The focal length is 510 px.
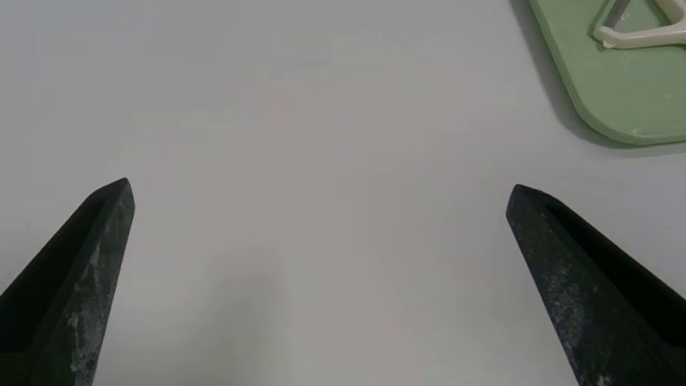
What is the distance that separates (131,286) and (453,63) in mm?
237

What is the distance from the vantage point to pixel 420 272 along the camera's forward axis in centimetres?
26.9

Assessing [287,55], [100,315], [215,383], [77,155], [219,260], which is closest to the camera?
[100,315]

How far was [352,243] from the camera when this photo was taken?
27.4cm

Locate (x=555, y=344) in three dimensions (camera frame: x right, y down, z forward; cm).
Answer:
(10.3, 7.4, 25.8)

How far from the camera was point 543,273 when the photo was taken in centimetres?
11.3

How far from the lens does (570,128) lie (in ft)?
1.04

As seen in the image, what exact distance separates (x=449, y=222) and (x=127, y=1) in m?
0.27

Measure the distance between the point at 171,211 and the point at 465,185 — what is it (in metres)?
0.17

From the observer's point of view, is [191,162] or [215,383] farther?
[191,162]

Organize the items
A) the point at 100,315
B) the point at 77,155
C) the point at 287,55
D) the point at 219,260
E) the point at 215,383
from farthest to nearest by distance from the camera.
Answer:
the point at 287,55 → the point at 77,155 → the point at 219,260 → the point at 215,383 → the point at 100,315

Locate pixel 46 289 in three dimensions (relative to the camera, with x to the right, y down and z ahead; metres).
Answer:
(-0.050, 0.016, 0.079)

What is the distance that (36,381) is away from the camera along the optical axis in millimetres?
66

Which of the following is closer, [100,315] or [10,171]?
[100,315]

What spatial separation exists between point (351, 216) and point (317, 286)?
0.04 metres

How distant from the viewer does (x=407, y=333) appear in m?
0.25

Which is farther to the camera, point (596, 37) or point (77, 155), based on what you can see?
point (596, 37)

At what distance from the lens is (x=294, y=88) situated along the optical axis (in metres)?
0.32

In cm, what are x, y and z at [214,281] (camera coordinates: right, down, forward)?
(-6.8, 4.7, 25.9)

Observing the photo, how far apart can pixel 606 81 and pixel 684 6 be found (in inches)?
2.95

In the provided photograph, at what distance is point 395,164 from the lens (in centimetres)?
29.8

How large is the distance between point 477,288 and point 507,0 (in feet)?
0.68

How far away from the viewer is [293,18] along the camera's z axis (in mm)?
345
